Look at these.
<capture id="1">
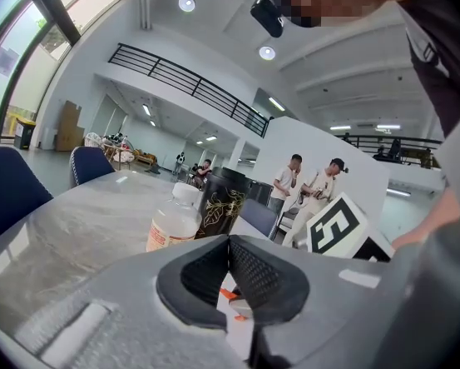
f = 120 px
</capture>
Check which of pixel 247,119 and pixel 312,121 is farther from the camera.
I think pixel 312,121.
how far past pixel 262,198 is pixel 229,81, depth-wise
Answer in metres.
It's 0.52 metres farther away.
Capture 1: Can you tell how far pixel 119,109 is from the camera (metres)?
Depth: 4.32 metres.
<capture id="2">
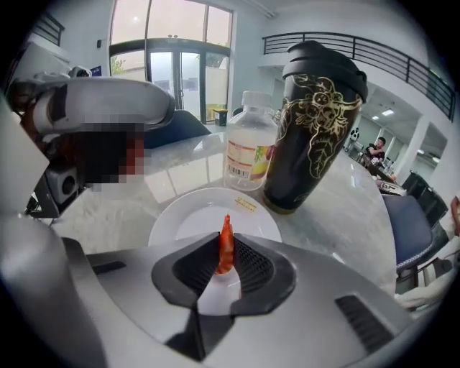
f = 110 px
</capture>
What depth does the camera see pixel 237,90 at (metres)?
Maybe 3.16 metres.
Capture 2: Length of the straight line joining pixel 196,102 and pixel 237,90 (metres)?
I get 1.51 metres.
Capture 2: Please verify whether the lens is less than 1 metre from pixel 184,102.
no
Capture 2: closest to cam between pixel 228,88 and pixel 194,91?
The closer one is pixel 194,91.
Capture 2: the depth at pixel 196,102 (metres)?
2.95 metres, roughly.
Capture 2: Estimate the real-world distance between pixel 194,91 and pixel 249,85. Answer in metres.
Around 2.04 metres, point to point.
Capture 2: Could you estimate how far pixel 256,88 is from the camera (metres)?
Depth: 3.41 metres.
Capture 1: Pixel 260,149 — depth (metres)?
I'd say 4.58 metres.
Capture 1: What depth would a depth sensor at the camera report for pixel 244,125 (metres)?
The depth is 4.36 metres.
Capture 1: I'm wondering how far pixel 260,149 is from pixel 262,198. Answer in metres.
Straight line: 2.23 metres.
